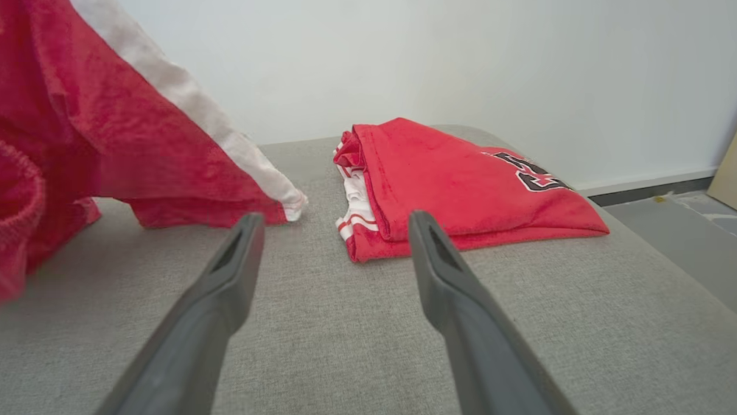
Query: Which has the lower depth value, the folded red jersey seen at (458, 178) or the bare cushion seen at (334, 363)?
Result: the bare cushion
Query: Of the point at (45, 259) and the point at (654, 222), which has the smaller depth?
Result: the point at (45, 259)
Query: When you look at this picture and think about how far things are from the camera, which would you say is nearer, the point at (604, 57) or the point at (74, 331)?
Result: the point at (74, 331)
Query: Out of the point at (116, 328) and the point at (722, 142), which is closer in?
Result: the point at (116, 328)
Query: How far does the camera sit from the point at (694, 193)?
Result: 38.6 inches
